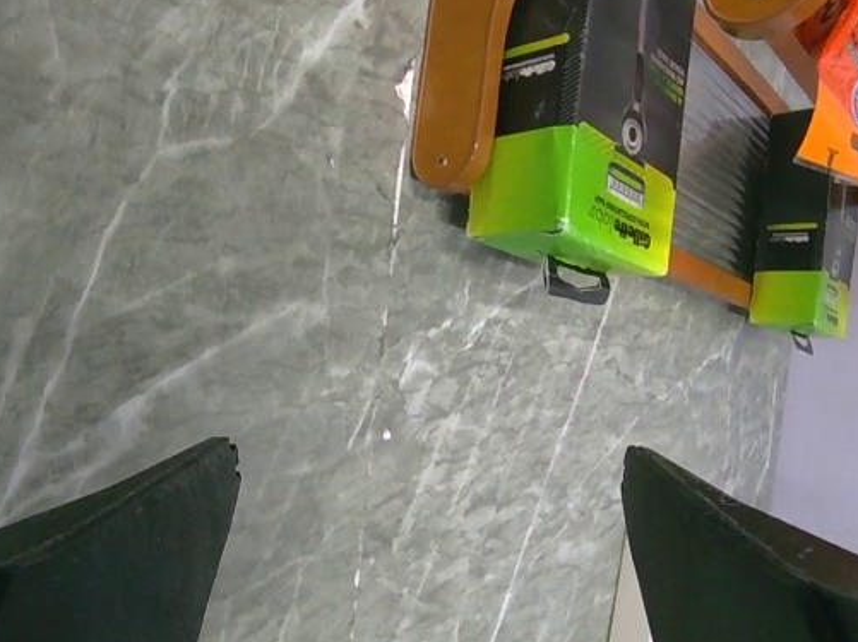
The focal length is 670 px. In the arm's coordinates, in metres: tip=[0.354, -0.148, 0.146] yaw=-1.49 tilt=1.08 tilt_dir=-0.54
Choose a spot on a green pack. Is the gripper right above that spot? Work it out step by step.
Green pack: pixel (577, 192)
Spot straight below the gripper: (163, 401)
Gap right in the picture: about 0.139 m
Gap up in the picture: about 0.084 m
Picture right, in the arm's axes = (cos(yaw), sin(yaw)) = (cos(-1.49), sin(-1.49)) = (0.081, -0.997)
Picture up, in the arm's axes = (-sin(yaw), cos(yaw)) = (0.997, 0.081)
Move = gap right * picture right + gap up * picture up = 0.139 * (0.081, -0.997) + 0.084 * (0.997, 0.081) = (0.095, -0.132) m
New position = tip + move = (0.354, -0.148) + (0.095, -0.132) = (0.449, -0.280) m
Distance to move = sqrt(0.095^2 + (-0.132)^2) = 0.163 m
Lined up (within 0.02 m)? 0.163 >= 0.02, so no
